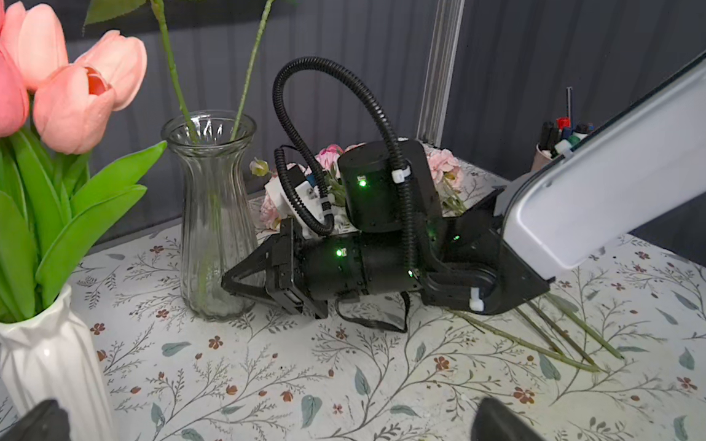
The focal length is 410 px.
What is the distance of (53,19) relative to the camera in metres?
0.18

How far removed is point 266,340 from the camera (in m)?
0.47

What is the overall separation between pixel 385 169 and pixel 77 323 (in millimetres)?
245

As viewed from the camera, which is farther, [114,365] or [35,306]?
[114,365]

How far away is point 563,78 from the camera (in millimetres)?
773

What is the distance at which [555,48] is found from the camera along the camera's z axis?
764mm

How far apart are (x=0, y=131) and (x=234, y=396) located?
0.32 m

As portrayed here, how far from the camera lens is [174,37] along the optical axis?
0.53 metres

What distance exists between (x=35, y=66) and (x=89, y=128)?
0.133 ft

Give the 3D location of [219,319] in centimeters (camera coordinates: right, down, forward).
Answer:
(-16.0, 11.0, 47.7)

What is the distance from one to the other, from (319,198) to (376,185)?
62 millimetres

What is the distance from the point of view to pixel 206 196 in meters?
0.39

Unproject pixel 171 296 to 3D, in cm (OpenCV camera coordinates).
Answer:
(-23.1, 9.1, 49.6)

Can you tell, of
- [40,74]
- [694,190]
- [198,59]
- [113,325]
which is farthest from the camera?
[198,59]

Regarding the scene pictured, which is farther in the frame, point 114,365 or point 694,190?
point 114,365

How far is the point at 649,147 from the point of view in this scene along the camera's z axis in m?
0.28

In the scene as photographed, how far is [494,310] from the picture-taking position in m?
0.33
